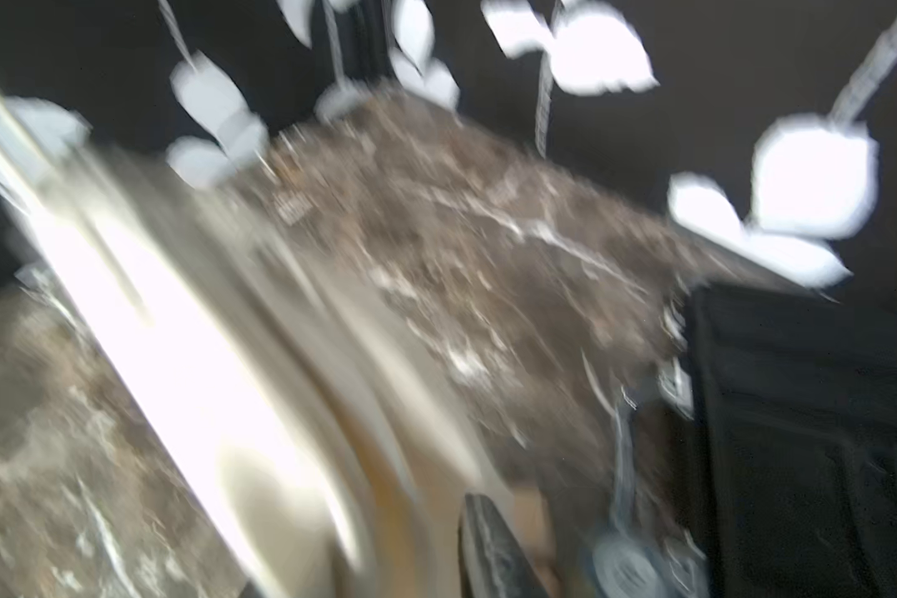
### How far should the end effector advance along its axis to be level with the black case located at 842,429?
136mm

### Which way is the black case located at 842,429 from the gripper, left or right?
Right

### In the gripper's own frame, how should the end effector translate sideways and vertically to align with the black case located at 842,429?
Right by 286mm, down by 114mm

